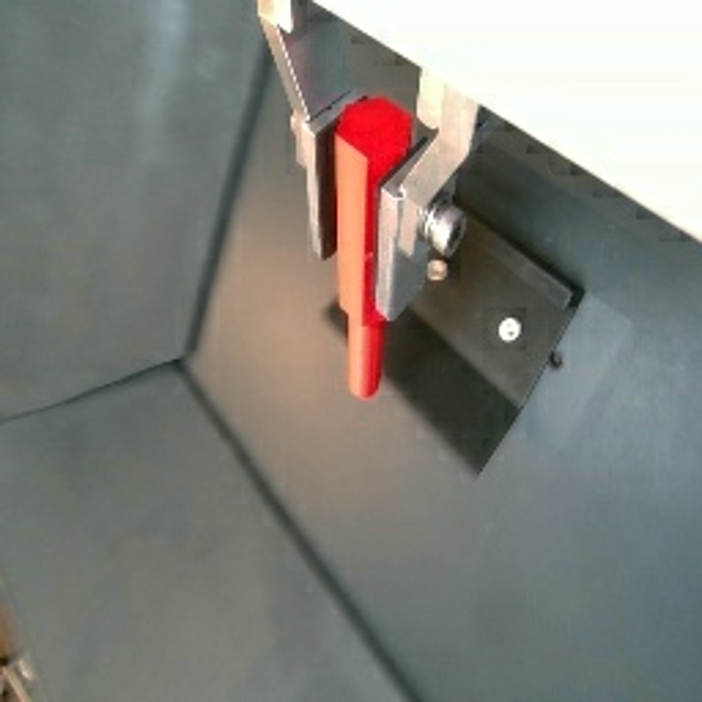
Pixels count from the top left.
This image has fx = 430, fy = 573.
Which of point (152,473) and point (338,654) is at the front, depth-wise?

point (338,654)

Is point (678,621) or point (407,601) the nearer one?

point (678,621)

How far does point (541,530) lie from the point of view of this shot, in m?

0.244 metres

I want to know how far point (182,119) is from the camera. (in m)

0.344 metres

